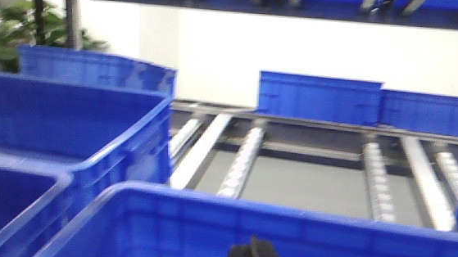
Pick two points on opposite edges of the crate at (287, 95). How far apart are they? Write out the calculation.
Actual span ~ 37.3 cm
Edges: (259, 92), (378, 104)
Apparent span = sqrt((378 - 259)**2 + (104 - 92)**2) = 120 px
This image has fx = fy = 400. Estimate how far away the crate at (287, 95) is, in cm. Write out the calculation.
Distance = focal length * actual span / apparent span = 400 * 37.3 / 120 = 124.3 cm
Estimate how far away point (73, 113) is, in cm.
76.1
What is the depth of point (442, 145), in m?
0.926
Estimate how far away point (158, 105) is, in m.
0.657
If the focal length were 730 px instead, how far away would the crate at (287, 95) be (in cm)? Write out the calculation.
Distance = focal length * actual span / apparent span = 730 * 37.3 / 120 = 226.9 cm
